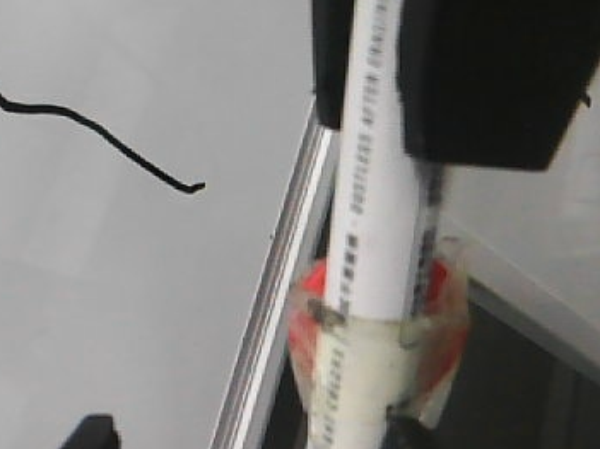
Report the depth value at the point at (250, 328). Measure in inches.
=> About 11.8 in
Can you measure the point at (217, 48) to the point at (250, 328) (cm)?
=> About 9.9 cm
